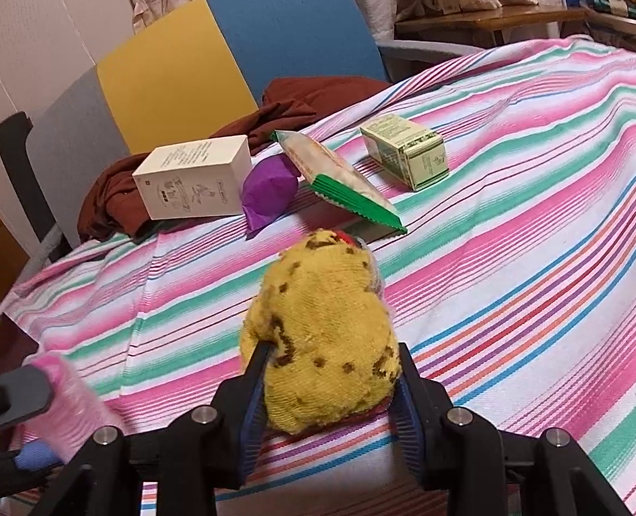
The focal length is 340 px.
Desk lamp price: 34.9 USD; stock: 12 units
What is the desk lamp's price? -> 34.9 USD
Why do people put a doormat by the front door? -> It catches dirt and water from shoes before they get inside.
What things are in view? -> Spotted yellow plush-like object, two small boxes, purple item, green-ended packet, pink spool-like item, striped cloth, brown cloth, chair
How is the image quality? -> Fairly clear, slightly soft, indoor light
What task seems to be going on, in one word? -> Grasping
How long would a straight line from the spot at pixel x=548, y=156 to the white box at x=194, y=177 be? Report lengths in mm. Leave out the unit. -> 265
